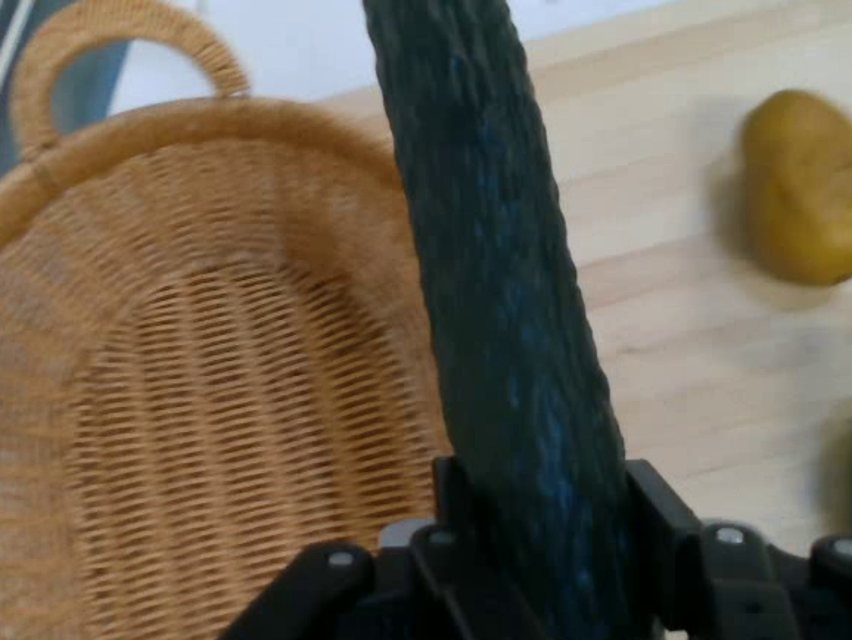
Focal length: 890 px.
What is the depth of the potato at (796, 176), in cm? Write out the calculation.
True span ≈ 8.5 cm
Endpoints: (796, 90), (796, 280)
Span in pixels = 280 - 90 = 190 px
Distance = focal length * true span / span in pixels = 890 * 8.5 / 190 = 39.8 cm
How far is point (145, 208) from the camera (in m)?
0.44
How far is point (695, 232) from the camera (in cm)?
44.2
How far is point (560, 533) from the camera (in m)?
0.15
